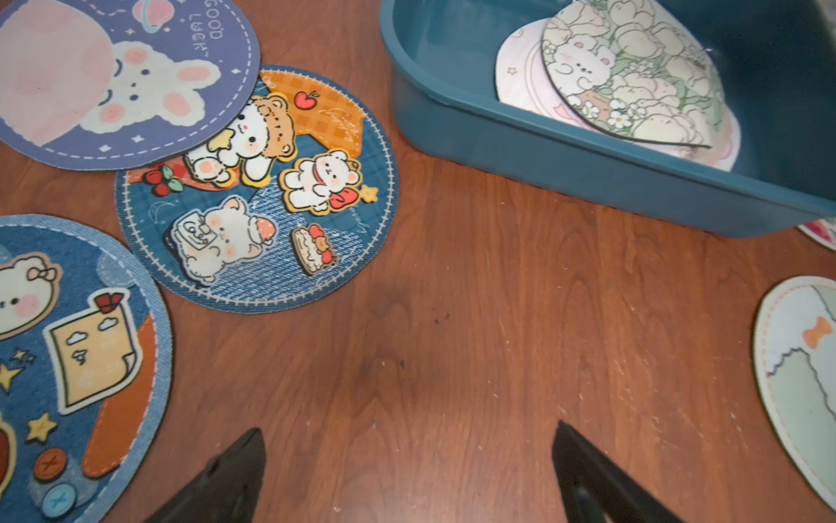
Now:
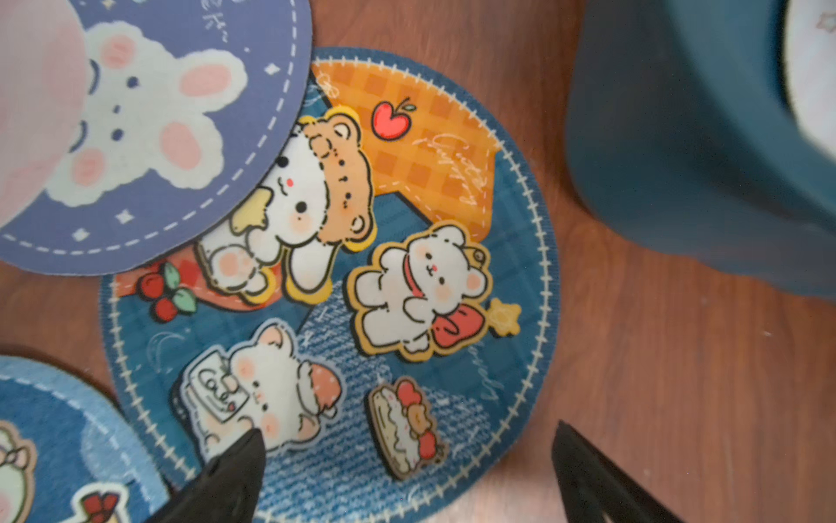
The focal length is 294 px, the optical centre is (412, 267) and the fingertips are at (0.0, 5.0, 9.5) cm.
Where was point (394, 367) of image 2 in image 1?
[307, 218]
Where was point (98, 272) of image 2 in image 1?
[117, 167]
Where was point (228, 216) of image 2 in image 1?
[206, 142]
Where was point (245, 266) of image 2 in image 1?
[216, 168]
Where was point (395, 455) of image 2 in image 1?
[308, 262]
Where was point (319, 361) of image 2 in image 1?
[262, 216]
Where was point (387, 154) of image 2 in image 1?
[303, 116]
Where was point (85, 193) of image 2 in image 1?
[109, 126]
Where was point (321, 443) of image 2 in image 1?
[262, 258]
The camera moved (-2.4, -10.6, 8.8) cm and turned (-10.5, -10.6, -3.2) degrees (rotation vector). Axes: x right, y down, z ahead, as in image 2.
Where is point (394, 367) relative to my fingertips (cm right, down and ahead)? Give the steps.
In image 1: (307, 218)
Lens distortion: small
Corrected for the turn = (307, 218) rotated by (10.5, 10.6, 3.2) degrees = (366, 159)
Disparity in y = 159 - 367 = -208 px
Pixels from centre = 159 - 267 = -108 px
Depth = (focal length * move down - pixels from centre * move ahead) / disparity = (294 * (-10.6) - (-108) * 8.8) / (-208) = (-3116.4 - (-950.4)) / (-208) = -2166 / (-208) = 10.4 cm
Right of the camera ≈ -0.6 cm
Down from the camera ≈ 3.3 cm
Offset = (right, down, depth) - fingertips = (-0.6, 3.3, 10.4) - (0.0, 5.0, 9.5) = (-0.6, -1.7, 0.9) cm
Between the fingers? no
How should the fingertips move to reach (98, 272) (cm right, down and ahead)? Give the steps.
In image 1: (117, 167)
Lens distortion: small
Corrected for the turn = (117, 167) rotated by (10.5, 10.6, 3.2) degrees = (199, 109)
Disparity in y = 109 - 272 = -163 px
Pixels from centre = 109 - 267 = -158 px
Depth = (focal length * move down - pixels from centre * move ahead) / disparity = (294 * (-10.6) - (-158) * 8.8) / (-163) = (-3116.4 - (-1390.4)) / (-163) = -1726 / (-163) = 10.6 cm
Right of the camera = (x - centre x) * depth / focal length = (98 - 412) * 10.6 / 294 = -11.3 cm
Down from the camera = (y - centre y) * depth / focal length = (272 - 267) * 10.6 / 294 = 0.2 cm
Offset = (right, down, depth) - fingertips = (-11.3, 0.2, 10.6) - (0.0, 5.0, 9.5) = (-11.3, -4.8, 1.1) cm
Between the fingers? no
